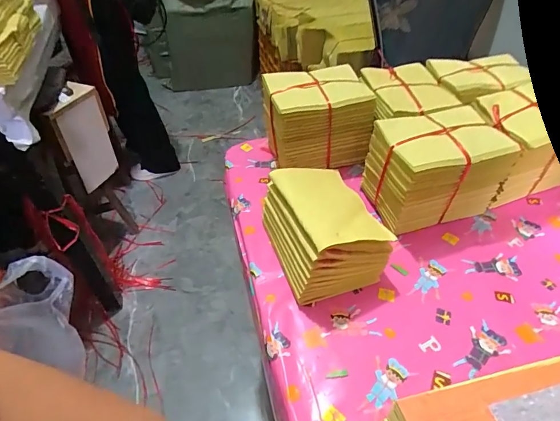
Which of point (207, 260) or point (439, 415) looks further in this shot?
point (207, 260)

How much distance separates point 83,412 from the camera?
9.40 inches

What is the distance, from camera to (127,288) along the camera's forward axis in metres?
1.402

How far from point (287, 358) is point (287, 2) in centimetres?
177.2

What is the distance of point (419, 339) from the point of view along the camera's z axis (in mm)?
463

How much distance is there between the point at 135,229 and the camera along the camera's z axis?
1.635 meters

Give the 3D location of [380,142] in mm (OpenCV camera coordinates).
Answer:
(148, -99, 558)

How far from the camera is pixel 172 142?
6.707ft

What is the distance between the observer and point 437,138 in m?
0.526

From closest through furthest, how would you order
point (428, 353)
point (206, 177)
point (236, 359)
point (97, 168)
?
1. point (428, 353)
2. point (236, 359)
3. point (97, 168)
4. point (206, 177)

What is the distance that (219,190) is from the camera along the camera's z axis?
69.21 inches

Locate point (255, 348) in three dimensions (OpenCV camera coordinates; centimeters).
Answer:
(-8.2, 45.5, 125.7)

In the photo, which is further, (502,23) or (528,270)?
(502,23)

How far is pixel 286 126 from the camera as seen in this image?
1.998ft

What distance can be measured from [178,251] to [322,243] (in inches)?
46.75

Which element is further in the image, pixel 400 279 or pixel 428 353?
pixel 400 279

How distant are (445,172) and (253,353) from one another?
95.4 centimetres

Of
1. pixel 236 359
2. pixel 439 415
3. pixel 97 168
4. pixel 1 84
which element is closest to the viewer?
pixel 439 415

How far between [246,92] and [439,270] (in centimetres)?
193.9

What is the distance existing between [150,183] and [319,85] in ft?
4.682

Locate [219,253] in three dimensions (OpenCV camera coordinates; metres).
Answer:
(-0.241, 0.169, 1.513)

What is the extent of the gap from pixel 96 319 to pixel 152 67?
1.715 meters

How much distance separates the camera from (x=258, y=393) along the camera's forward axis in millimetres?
1173
